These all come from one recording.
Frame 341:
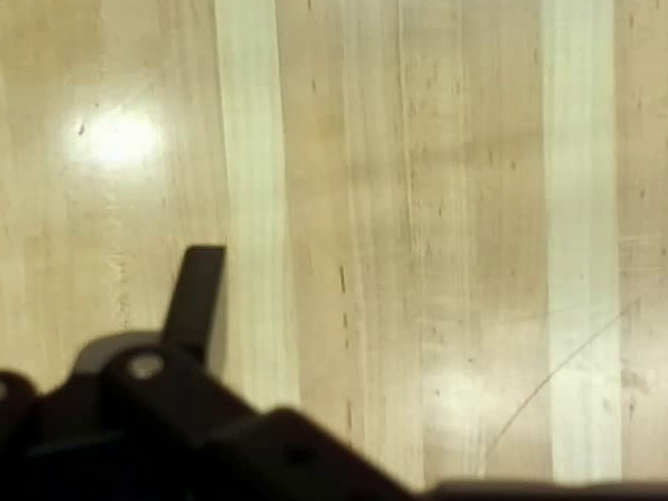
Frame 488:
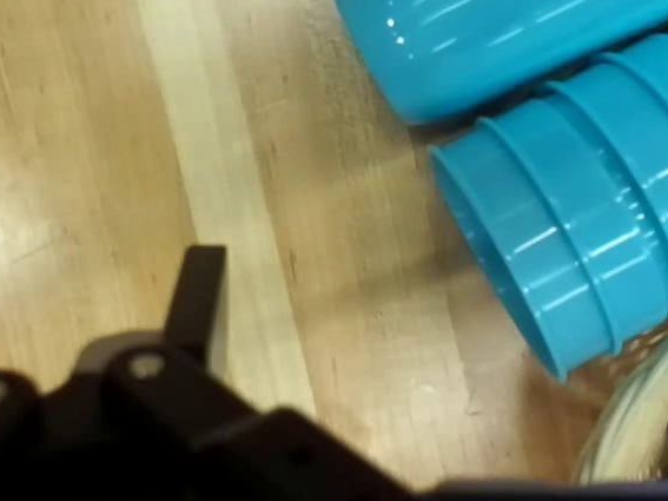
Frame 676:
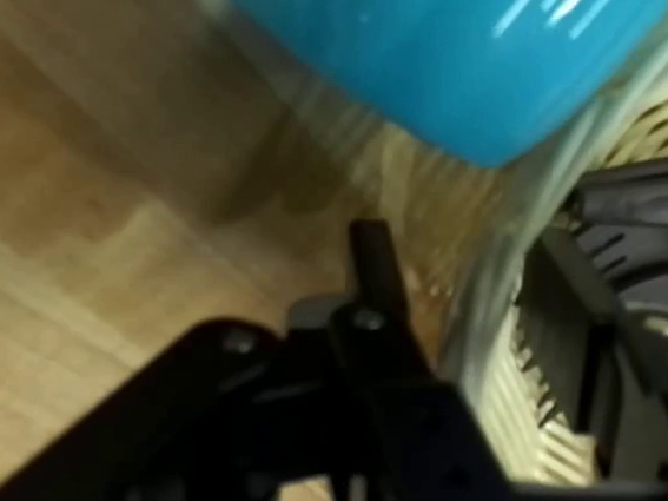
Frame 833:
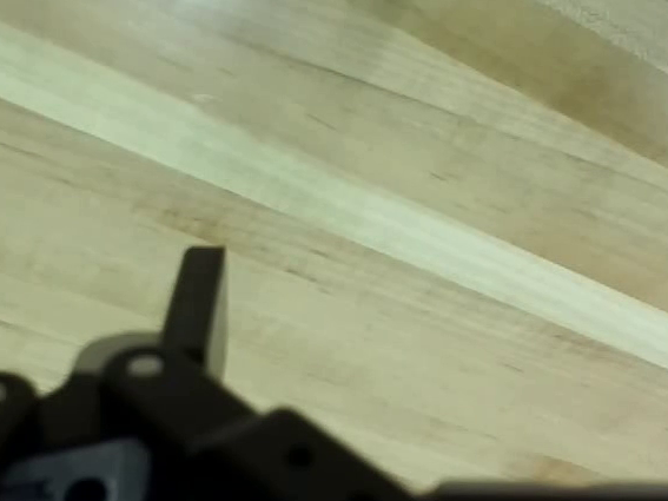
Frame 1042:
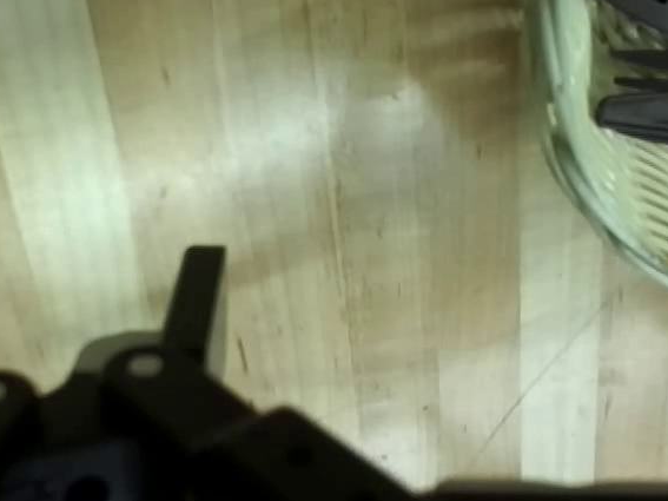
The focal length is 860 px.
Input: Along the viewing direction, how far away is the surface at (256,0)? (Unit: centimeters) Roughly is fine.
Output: 20
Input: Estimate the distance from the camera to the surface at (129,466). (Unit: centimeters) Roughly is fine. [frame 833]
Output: 11
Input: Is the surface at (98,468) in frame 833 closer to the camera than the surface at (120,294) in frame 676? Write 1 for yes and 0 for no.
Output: 1
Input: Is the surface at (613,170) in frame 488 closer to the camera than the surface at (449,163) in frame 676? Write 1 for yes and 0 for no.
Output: 0
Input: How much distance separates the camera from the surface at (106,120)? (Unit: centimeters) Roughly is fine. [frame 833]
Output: 26
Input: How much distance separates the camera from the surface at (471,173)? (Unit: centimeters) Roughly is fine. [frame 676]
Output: 17
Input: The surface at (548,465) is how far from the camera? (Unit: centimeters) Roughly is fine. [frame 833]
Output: 42
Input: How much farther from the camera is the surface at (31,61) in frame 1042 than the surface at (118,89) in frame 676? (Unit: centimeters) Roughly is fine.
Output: 5
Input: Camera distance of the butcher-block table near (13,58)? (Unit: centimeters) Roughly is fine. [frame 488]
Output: 30
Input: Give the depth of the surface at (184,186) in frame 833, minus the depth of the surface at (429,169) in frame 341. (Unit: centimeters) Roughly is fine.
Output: -7
